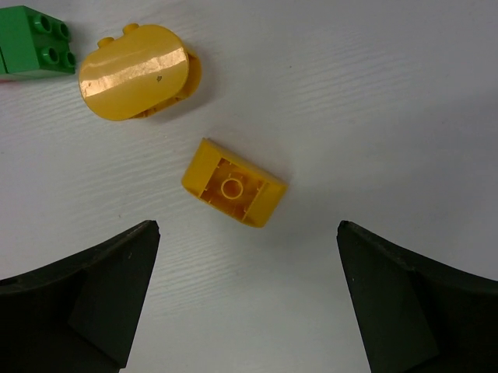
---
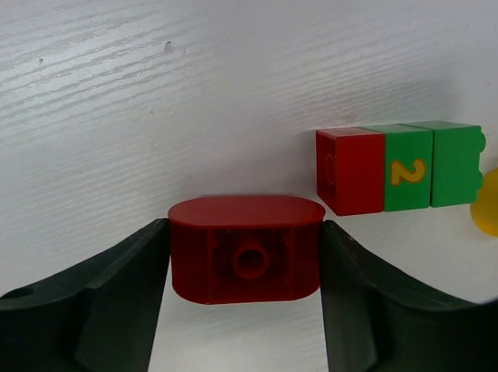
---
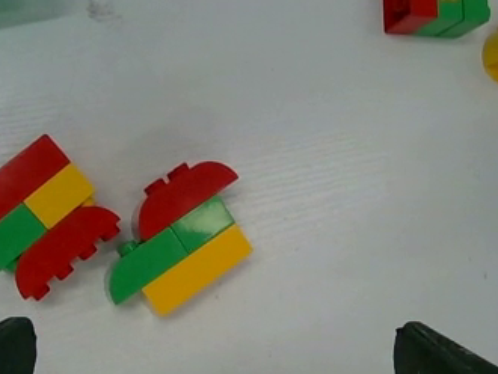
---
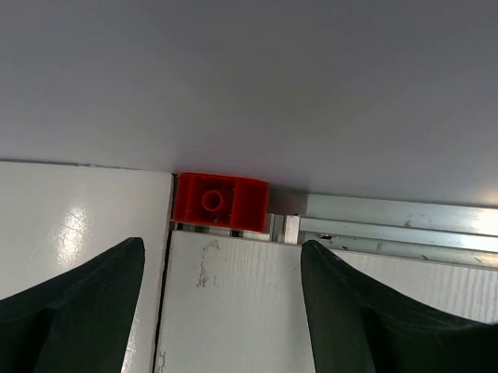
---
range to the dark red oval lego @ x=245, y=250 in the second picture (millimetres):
132
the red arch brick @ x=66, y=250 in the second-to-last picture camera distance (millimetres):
293
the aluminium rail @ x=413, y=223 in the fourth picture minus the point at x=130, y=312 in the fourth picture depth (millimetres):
124
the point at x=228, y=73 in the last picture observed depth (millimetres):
104
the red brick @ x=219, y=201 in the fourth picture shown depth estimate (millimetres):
236
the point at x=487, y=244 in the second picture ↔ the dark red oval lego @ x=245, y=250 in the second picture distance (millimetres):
132
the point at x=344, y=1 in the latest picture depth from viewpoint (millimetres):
71
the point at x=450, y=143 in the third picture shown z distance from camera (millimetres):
412
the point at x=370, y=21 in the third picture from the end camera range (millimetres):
150
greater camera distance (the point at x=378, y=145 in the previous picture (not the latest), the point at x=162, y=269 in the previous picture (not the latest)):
point at x=378, y=145 in the previous picture (not the latest)
